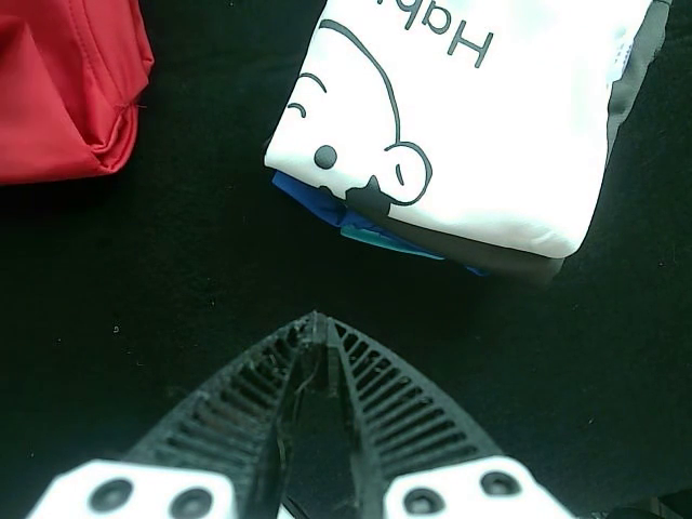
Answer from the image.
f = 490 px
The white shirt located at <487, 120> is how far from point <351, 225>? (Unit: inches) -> About 3 inches.
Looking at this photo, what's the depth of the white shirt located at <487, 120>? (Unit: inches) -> About 9 inches.
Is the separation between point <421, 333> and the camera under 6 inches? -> No.
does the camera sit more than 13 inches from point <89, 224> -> No.
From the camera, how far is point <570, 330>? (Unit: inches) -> About 13 inches.
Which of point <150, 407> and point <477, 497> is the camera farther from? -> Point <150, 407>.
